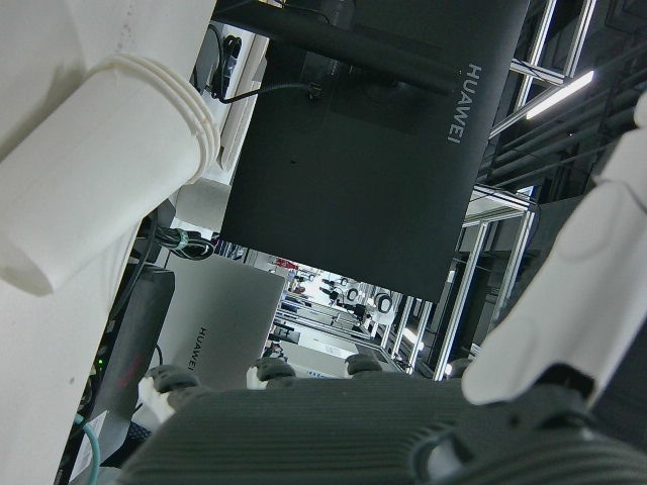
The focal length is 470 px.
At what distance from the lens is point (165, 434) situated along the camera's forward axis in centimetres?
8.6

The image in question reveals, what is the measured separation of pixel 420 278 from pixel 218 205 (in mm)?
348

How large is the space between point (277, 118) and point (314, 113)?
0.050 metres

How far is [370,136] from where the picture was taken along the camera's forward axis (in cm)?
62.2

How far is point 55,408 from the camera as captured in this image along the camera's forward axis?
0.364m

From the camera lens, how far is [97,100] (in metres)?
0.280

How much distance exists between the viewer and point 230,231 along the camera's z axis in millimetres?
642

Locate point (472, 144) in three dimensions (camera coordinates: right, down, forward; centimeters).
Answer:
(19.7, -13.5, 62.5)

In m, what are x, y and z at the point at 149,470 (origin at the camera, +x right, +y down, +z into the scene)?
(-0.030, 0.038, 0.079)

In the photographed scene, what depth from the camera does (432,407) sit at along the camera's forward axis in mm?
88

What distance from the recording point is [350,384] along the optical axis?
0.101 meters

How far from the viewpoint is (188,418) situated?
0.089 meters

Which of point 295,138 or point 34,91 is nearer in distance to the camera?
point 34,91

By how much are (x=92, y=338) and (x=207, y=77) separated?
40.0 cm

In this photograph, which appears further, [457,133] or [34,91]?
[457,133]

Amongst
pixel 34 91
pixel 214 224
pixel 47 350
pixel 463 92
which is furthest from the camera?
pixel 214 224

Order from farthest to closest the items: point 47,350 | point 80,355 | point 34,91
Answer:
1. point 80,355
2. point 47,350
3. point 34,91

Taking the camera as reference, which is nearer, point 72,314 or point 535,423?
point 535,423

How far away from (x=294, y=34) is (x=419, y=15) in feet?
0.629

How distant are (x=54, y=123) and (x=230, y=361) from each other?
1.817 feet

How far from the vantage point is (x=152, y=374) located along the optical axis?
0.674 feet

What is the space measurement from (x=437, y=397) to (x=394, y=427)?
12 millimetres

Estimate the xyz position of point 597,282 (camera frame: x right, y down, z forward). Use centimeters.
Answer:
(4.5, 0.6, 7.8)
